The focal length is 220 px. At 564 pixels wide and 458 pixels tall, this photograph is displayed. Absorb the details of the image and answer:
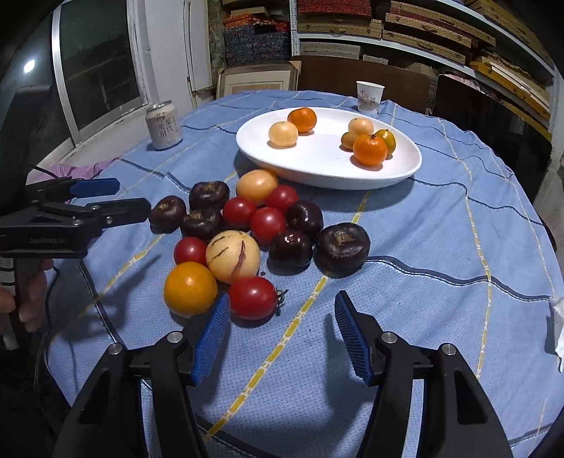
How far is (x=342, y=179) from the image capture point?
18.7 cm

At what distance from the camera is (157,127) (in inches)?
12.31

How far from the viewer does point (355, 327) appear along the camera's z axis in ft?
0.277

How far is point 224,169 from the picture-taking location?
272mm

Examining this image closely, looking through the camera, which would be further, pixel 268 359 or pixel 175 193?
pixel 175 193

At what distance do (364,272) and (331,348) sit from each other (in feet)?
0.218

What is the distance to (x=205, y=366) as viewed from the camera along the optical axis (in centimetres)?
7.1

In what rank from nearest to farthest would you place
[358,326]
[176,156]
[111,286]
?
[358,326] < [111,286] < [176,156]

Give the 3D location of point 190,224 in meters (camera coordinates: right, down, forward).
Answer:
(-0.079, -0.013, 0.173)

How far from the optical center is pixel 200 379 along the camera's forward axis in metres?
0.062

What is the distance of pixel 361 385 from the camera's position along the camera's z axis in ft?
0.337

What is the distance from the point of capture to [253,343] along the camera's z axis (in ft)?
0.419

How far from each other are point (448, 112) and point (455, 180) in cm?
109.5

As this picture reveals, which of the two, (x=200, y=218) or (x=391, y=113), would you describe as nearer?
(x=200, y=218)

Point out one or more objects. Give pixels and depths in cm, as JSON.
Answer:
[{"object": "orange-yellow fruit", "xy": [190, 288], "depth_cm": 12.2}, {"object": "red tomato", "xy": [252, 297], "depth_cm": 12.6}]

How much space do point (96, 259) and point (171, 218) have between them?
10.7cm

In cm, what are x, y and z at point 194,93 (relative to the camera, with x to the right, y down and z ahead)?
(-65.6, -108.5, 123.3)

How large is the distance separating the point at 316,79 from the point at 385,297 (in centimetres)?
143.3
